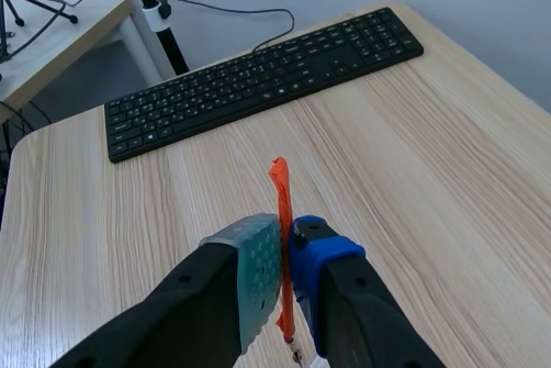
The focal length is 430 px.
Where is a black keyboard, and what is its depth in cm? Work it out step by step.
Position in the image: (260, 65)
Endpoints: (106, 134), (407, 28)
Span in pixels = sqrt((407 - 106)**2 + (134 - 28)**2) = 319 px
Physical span ~ 42.1 cm
Depth = focal length * physical span / span in pixels = 430 * 42.1 / 319 = 56.7 cm
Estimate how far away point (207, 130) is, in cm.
53.7
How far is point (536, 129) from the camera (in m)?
0.446
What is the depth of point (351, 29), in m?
0.597
